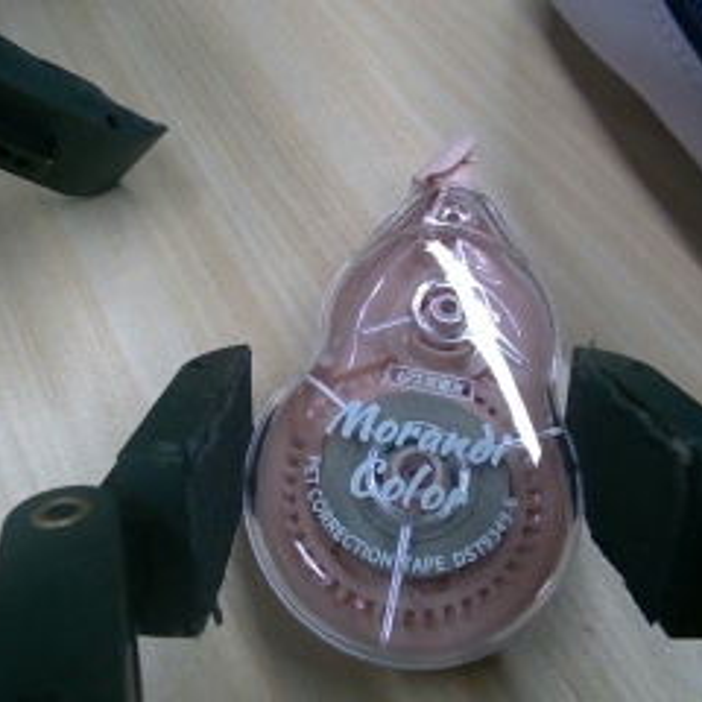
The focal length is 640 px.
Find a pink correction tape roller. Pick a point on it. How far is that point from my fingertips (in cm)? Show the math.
Where the fingertips would meet: pixel (406, 387), depth: about 11.2 cm
Pink correction tape roller: pixel (413, 510), depth: about 7.8 cm
Ahead = object depth - fingertip depth = 7.8 - 11.2 = -3.4 cm
Right of the fingertips: about -0.2 cm
Down from the fingertips: about 1.3 cm
Total distance = sqrt(ahead^2 + right^2 + down^2) = sqrt((-3.4)^2 + (-0.2)^2 + 1.3^2) = 3.6 cm
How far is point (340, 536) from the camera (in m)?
0.078
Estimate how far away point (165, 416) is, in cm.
7.4
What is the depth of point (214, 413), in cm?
7.5
